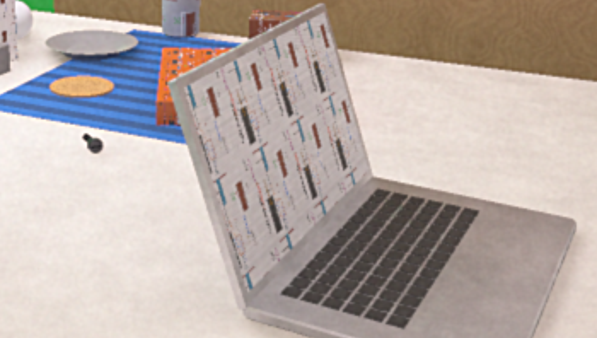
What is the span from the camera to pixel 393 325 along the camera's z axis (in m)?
0.820

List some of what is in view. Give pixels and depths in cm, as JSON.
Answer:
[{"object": "plate", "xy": [91, 45], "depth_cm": 158.7}]

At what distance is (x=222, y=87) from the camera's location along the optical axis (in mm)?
846

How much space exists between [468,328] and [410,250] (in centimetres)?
14.0

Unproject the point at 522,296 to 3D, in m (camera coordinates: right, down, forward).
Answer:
(0.195, 0.111, 0.882)

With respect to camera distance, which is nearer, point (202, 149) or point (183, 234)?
point (202, 149)

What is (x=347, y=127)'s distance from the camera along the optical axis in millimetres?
1070

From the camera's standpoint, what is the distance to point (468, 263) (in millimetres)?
932

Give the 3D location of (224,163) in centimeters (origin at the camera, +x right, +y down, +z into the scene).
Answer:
(-6.3, -0.5, 83.1)

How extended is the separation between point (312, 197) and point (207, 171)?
0.191 meters

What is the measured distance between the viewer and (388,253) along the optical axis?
3.078 feet

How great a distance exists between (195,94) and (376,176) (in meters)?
0.389

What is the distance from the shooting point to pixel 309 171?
38.33 inches

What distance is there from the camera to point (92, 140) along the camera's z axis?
115.0cm

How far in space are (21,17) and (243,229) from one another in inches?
35.37

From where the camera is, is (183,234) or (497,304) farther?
(183,234)

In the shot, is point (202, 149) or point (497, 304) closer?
point (202, 149)

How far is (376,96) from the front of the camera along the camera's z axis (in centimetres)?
142.4
